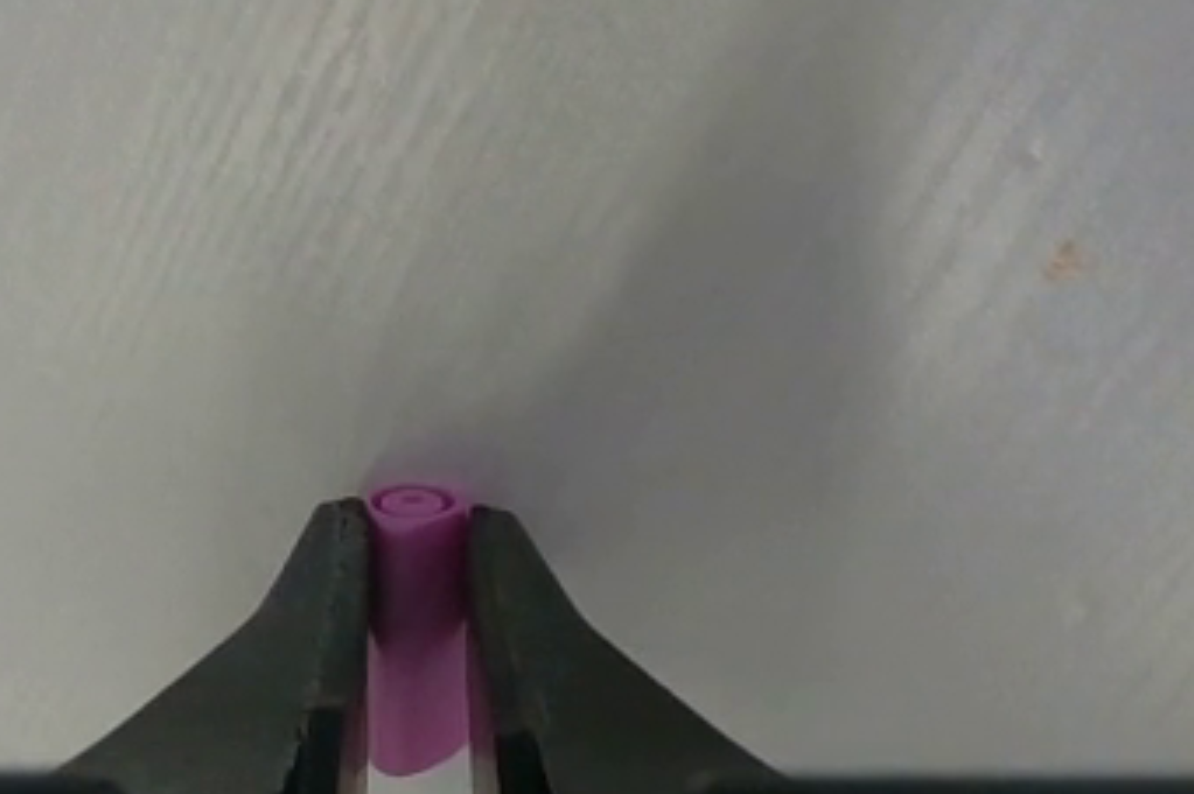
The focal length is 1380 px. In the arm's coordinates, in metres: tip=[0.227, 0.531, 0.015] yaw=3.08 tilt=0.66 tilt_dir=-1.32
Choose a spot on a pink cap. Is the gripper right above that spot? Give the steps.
Pink cap: at (418, 673)
Spot straight below the gripper: (421, 543)
Offset right in the image ≈ 0.003 m
Offset up in the image ≈ -0.011 m
Image right, in the arm's axes = (cos(yaw), sin(yaw)) = (cos(3.08), sin(3.08)) = (-0.998, 0.062)
Image up, in the arm's axes = (-sin(yaw), cos(yaw)) = (-0.062, -0.998)
Move = offset right × image right + offset up × image up = 0.003 × (-0.998, 0.062) + (-0.011) × (-0.062, -0.998) = (-0.002, 0.011) m
Goal = tip + move = (0.227, 0.531) + (-0.002, 0.011) = (0.225, 0.542) m
Distance to move = √((-0.002)² + 0.011²) = 0.011 m
Lined up (within 0.02 m)? 0.011 < 0.02, so yes
